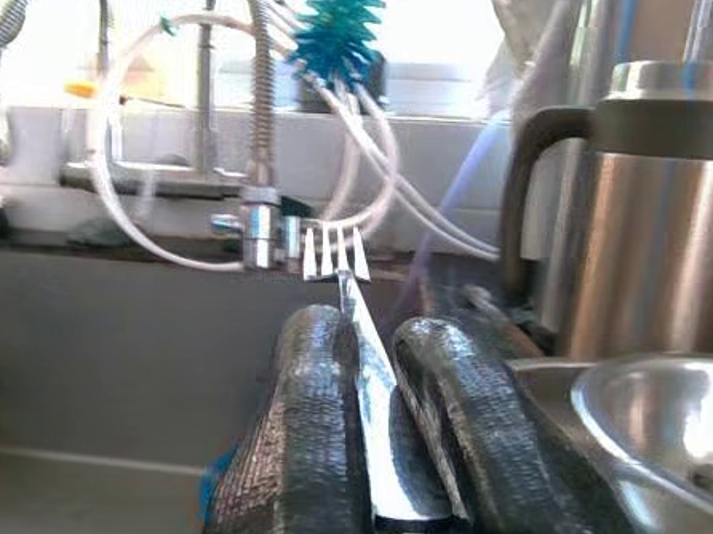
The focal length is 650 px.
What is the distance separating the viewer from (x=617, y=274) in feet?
1.021

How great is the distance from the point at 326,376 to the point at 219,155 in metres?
0.530

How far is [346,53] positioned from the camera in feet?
1.354

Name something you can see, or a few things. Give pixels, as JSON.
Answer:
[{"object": "fork", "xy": [347, 301]}]

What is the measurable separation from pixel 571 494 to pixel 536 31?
1.505ft

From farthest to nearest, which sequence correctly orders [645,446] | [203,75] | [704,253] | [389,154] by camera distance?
[203,75] > [389,154] > [704,253] > [645,446]

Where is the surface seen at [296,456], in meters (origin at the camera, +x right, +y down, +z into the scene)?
(-0.006, 0.018, 0.061)

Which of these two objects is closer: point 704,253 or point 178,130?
point 704,253

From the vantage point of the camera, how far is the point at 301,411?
0.067 m

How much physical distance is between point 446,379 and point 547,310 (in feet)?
1.064

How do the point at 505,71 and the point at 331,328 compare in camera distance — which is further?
the point at 505,71

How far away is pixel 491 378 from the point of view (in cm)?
7.6

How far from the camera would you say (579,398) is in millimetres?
210

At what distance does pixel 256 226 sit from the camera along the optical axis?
1.319ft

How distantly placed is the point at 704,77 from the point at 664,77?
0.049ft

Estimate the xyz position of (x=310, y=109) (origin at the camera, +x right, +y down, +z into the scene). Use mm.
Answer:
(-44, -147, 608)

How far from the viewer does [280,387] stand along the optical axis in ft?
0.237

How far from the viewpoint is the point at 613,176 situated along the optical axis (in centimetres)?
30.8
